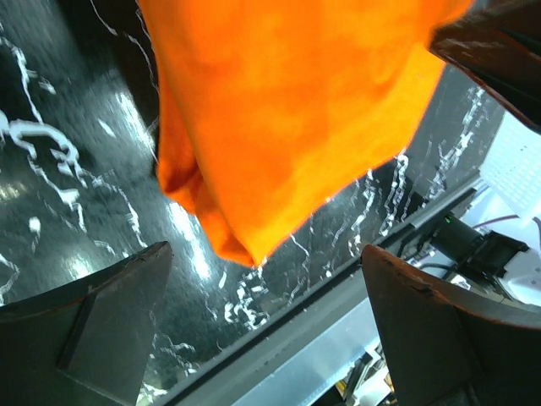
Of the two, the surface at column 461, row 299 and the surface at column 489, row 91, the farther is the surface at column 489, row 91.
Of the pair the surface at column 278, row 361 and the surface at column 297, row 266, the one farther out is the surface at column 278, row 361.
Seen from the camera, the surface at column 516, row 16 lies at a depth of 14 cm.
In camera coordinates, the surface at column 90, row 390 has a depth of 8 cm.
The depth of the surface at column 119, row 355 is 10 cm.
